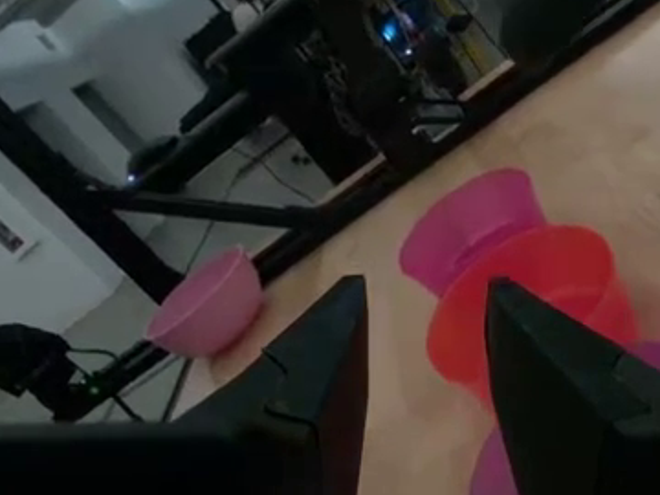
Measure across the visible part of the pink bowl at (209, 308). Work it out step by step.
True size ~ 13.4 cm
Edge pixels: (165, 350), (255, 269)
Size in the image = sqrt((255 - 165)**2 + (350 - 269)**2) = 121 px
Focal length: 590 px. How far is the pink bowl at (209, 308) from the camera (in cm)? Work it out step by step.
Distance = focal length * true size / size in the image = 590 * 13.4 / 121 = 65.3 cm
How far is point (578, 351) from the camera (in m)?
0.073
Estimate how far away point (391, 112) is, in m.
0.712
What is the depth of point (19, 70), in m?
4.603
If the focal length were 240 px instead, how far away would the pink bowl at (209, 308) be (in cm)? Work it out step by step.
Distance = focal length * true size / size in the image = 240 * 13.4 / 121 = 26.6 cm
